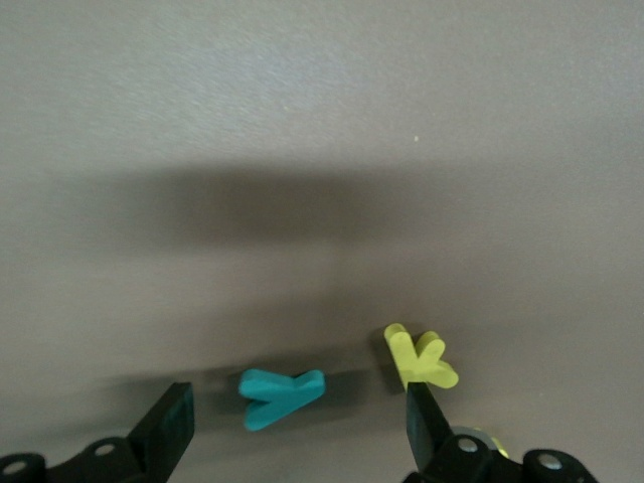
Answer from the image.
camera-to-spot at pixel (342,428) distance	17 cm
the spot at pixel (543,408) camera distance	18 cm
farther object (the spot at pixel (49,24) | the spot at pixel (391,378))	the spot at pixel (391,378)
